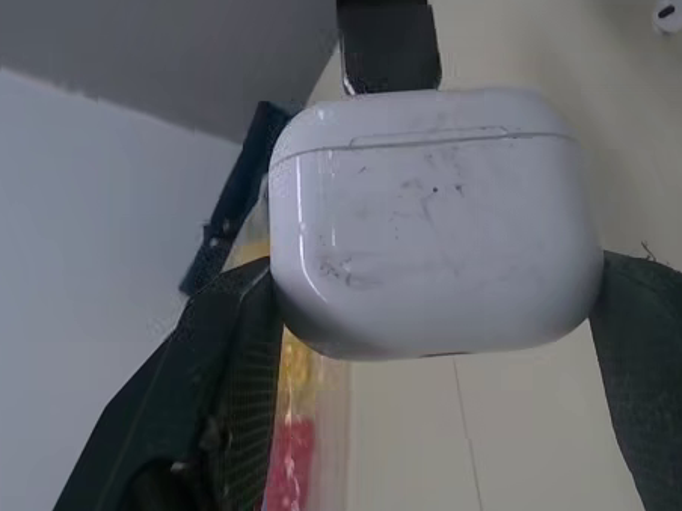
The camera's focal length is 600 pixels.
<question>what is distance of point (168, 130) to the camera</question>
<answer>roughly 0.922 m</answer>
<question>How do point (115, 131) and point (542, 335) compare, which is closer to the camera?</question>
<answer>point (542, 335)</answer>
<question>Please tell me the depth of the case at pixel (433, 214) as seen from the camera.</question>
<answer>roughly 0.088 m</answer>
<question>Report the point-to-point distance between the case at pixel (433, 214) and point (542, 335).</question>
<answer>roughly 0.026 m</answer>
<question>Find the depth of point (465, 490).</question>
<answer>roughly 0.280 m</answer>
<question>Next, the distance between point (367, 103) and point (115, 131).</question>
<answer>roughly 0.871 m</answer>
